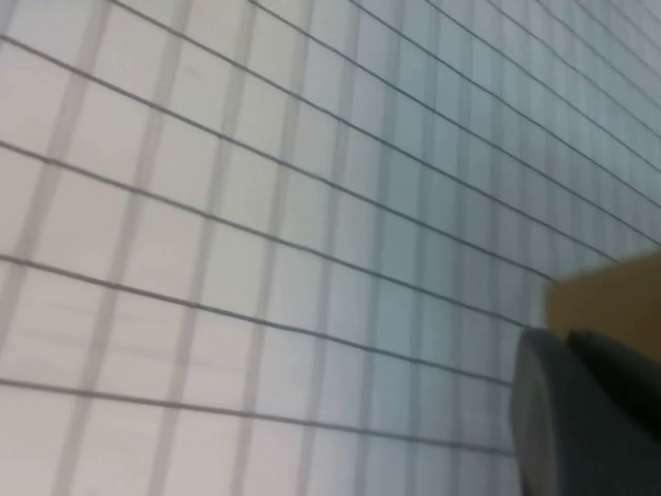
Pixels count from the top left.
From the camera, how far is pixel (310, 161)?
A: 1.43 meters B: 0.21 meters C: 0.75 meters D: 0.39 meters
D: 0.39 meters
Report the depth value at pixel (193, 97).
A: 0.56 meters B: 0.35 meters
B: 0.35 meters
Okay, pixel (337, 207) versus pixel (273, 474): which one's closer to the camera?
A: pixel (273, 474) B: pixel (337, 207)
A: pixel (273, 474)
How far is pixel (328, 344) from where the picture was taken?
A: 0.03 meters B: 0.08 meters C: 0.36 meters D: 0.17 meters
C: 0.36 meters
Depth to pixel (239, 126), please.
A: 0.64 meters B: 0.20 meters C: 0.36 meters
C: 0.36 meters
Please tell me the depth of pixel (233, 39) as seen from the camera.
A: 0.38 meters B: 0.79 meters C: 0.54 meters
A: 0.38 meters
